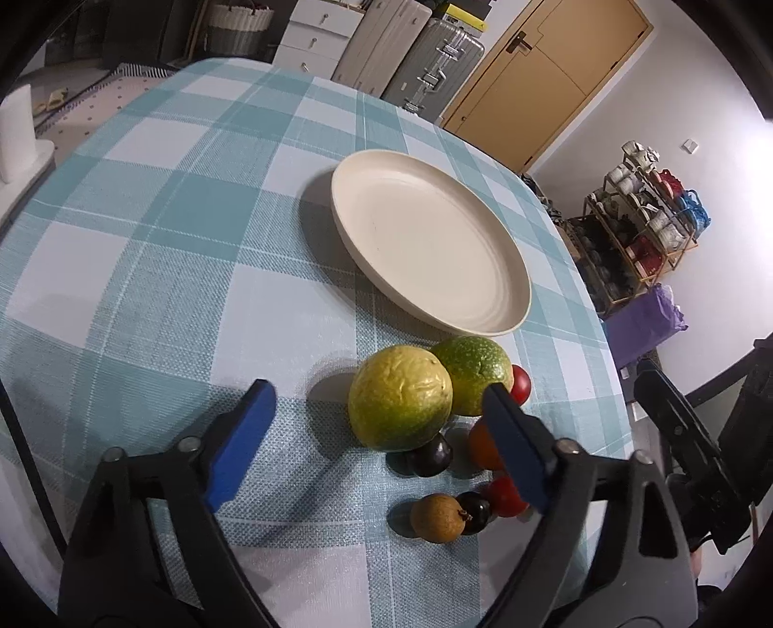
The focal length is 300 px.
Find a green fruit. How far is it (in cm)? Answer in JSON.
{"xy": [401, 389], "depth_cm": 11.6}
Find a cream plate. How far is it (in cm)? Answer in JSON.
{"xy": [430, 245], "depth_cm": 24.8}
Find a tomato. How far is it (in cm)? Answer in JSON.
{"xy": [503, 495], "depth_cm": 13.4}
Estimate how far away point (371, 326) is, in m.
0.181
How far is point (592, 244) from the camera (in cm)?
140.2
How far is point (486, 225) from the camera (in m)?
0.296
